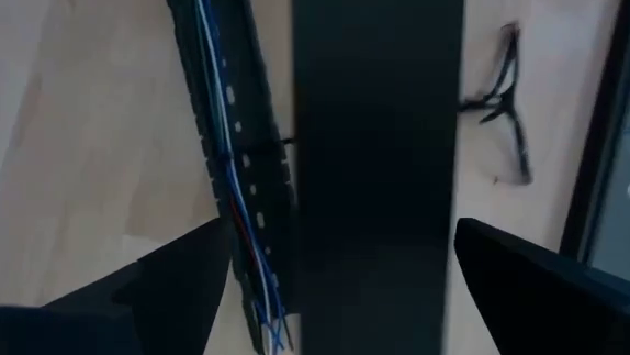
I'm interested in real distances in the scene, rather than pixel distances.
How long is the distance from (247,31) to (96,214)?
0.576 feet

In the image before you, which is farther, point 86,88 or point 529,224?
point 529,224

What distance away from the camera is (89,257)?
10.00 inches

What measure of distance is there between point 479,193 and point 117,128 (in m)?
0.30

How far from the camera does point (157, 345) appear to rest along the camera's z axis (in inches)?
2.59

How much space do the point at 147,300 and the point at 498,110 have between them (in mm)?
336

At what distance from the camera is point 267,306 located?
0.28 meters

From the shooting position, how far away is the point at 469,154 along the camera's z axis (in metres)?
0.32

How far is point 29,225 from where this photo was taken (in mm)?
244

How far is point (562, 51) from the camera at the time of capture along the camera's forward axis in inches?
13.40

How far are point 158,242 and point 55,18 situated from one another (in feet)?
0.57

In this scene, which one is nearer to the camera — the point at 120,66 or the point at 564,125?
the point at 120,66

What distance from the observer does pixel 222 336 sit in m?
0.28

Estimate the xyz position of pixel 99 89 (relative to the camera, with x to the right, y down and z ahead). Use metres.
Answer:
(-0.155, -0.063, 0.251)

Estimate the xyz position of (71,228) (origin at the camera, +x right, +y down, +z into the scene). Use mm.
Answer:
(-174, 36, 251)

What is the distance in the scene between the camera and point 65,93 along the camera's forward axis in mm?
246

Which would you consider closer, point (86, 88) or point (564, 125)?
point (86, 88)
